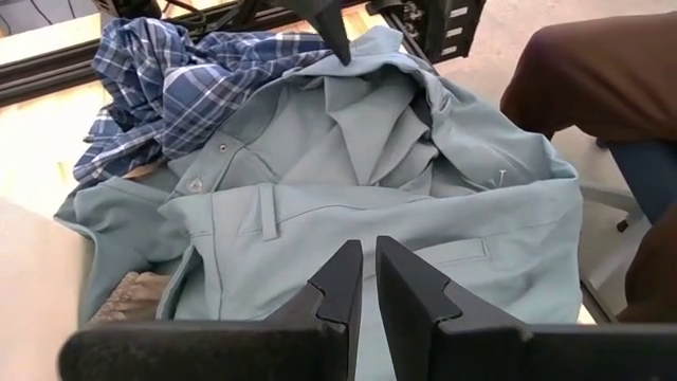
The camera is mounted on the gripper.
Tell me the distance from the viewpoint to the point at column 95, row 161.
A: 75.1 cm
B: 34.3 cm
B: 34.3 cm
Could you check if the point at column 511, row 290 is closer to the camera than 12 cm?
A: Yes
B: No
B: No
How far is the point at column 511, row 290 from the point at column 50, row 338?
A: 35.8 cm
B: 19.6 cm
A: 35.8 cm
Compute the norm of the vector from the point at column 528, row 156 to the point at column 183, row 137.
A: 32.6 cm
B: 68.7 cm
A: 32.6 cm
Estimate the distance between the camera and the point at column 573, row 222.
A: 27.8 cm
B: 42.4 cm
A: 27.8 cm
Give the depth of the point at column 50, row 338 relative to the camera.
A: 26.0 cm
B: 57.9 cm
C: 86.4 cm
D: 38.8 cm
A: 26.0 cm
